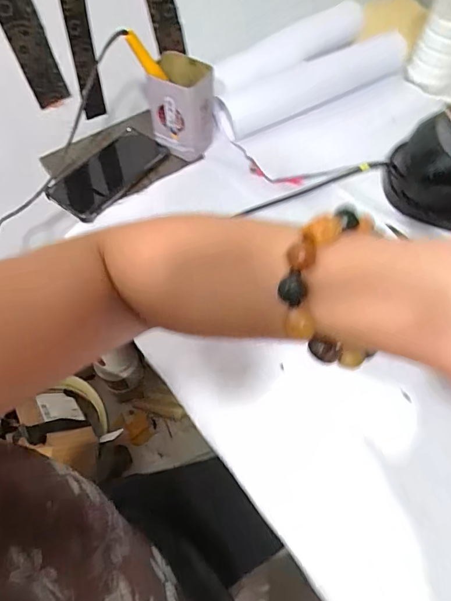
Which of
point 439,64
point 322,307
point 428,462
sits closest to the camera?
point 322,307

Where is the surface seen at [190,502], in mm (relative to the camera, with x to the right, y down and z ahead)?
(-48, 278, 590)

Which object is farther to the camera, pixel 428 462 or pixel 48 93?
pixel 48 93

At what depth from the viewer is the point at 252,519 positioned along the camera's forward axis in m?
0.58

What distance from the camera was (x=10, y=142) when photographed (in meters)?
0.58

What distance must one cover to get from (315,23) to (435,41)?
18.3cm

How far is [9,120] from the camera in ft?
1.83

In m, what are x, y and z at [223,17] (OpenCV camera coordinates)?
(-0.003, -0.435, 0.661)

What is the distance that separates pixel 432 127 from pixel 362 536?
0.48 metres

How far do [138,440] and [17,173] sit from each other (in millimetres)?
762

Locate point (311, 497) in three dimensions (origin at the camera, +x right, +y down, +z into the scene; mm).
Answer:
(88, 202, 440)

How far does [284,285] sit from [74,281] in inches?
5.46

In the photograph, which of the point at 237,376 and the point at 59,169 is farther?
the point at 59,169

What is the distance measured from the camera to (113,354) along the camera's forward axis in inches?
40.24

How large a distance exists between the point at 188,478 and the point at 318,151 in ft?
1.72

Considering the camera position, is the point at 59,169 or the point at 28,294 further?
the point at 59,169

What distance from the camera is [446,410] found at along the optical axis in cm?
42.8

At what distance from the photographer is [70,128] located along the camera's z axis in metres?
0.58

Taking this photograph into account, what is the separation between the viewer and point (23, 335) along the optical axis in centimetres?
25.8

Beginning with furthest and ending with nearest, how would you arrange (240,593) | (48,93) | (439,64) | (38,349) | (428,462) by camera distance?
1. (240,593)
2. (439,64)
3. (48,93)
4. (428,462)
5. (38,349)

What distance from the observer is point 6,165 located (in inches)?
23.20

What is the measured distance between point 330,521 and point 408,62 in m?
0.68

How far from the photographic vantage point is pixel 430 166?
21.59 inches
